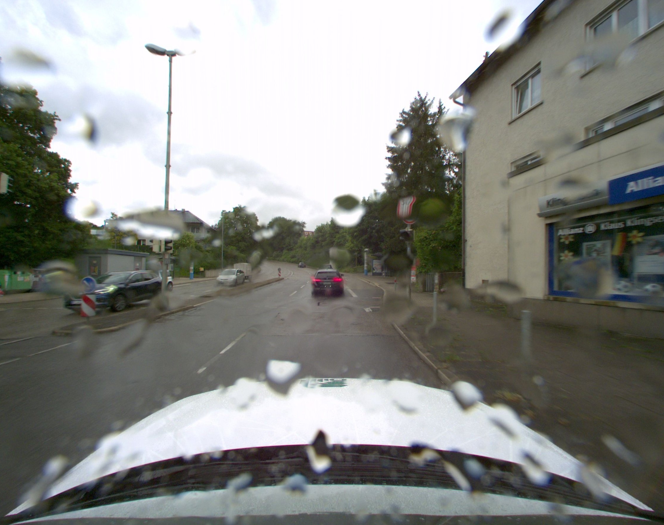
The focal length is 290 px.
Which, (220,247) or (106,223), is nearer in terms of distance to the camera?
(220,247)

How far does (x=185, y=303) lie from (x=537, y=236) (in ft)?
47.3

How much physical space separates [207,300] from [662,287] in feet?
50.2

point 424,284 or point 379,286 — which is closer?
point 424,284

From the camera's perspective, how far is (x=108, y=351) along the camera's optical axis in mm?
7423

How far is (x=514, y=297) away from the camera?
25.8 feet

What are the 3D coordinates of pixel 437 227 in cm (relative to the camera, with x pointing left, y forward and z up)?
(-605, 1700, 198)

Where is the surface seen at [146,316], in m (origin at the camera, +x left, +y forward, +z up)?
(5.98, 8.90, -1.71)

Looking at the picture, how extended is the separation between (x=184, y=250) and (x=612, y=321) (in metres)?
44.5

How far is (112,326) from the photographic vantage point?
24.9 feet

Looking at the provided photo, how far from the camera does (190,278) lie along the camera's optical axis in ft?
120

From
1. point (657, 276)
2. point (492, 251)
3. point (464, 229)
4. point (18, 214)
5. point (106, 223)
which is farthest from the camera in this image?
point (106, 223)

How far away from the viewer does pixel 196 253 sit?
43628 mm

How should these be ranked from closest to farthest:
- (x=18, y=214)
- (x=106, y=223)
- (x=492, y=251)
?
(x=492, y=251) → (x=18, y=214) → (x=106, y=223)

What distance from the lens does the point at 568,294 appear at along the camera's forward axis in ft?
21.6

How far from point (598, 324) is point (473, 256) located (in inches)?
272

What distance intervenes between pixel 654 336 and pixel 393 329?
454 cm

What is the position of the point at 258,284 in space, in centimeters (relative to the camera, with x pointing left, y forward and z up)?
(682, 2582, -201)

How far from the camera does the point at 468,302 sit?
474 inches

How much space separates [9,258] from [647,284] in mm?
31582

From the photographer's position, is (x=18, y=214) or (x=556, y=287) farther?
(x=18, y=214)

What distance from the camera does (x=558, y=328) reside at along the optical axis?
21.1 feet

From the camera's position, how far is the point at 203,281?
36494 mm
